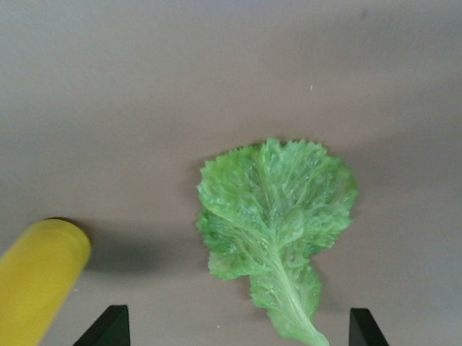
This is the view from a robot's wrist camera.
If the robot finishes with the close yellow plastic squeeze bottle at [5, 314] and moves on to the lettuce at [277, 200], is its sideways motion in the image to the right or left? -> right
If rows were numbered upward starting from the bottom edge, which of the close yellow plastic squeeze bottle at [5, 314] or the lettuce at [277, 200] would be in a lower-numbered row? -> the close yellow plastic squeeze bottle
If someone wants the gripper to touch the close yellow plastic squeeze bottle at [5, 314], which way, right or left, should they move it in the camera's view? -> left
